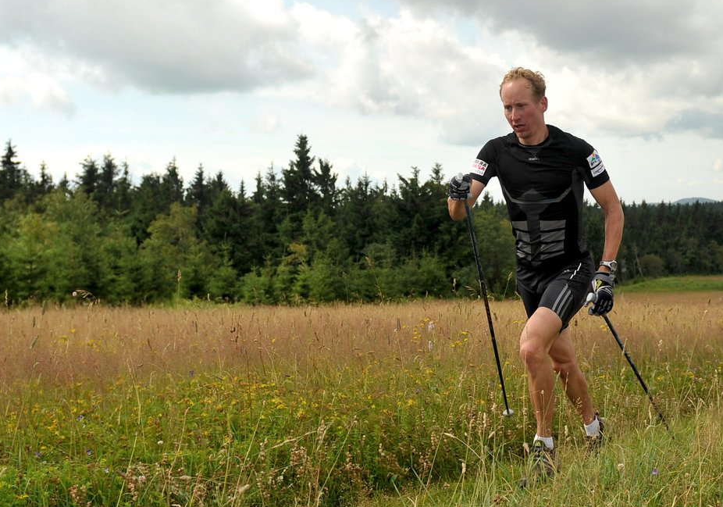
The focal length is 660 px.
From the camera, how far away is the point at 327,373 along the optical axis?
5.60m

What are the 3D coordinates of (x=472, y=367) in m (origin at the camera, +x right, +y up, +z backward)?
(1.02, -1.04, -6.01)

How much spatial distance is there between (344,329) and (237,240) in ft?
158

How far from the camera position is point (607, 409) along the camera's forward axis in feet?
18.3

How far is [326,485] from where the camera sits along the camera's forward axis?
4014 mm

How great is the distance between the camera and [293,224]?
55.7m

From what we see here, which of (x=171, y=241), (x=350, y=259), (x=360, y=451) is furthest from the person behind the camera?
(x=171, y=241)

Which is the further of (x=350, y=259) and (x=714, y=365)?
(x=350, y=259)

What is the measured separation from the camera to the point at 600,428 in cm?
485

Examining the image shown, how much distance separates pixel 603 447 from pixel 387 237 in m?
48.8

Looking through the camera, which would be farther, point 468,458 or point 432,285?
point 432,285

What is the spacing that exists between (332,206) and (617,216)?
210 feet

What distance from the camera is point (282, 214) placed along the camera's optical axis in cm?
6057

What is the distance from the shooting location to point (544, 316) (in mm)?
4362

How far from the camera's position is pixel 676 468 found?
3.62 m

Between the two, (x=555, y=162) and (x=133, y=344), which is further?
(x=133, y=344)

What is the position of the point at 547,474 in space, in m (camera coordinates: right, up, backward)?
(1.13, -1.34, -4.00)

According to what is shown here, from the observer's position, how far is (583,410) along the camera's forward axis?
479 centimetres

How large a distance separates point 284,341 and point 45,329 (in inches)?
147

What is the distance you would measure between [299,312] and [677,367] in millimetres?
5779

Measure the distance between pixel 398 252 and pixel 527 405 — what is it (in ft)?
159

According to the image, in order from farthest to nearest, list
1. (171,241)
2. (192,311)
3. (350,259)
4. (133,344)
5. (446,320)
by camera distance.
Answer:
(171,241) → (350,259) → (192,311) → (446,320) → (133,344)

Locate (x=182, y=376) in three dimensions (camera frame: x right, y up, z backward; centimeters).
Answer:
(-154, -106, -565)
